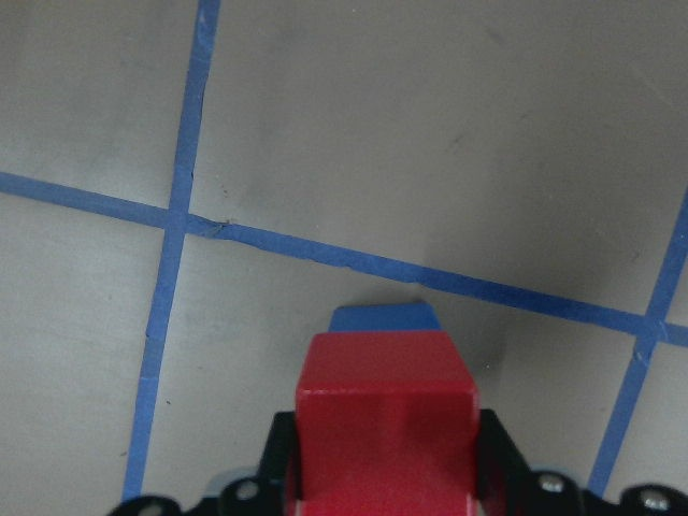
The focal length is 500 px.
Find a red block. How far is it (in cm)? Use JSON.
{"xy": [388, 413], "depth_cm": 13.6}
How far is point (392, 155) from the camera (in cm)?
23.4
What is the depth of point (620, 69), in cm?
22.2
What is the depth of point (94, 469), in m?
0.269
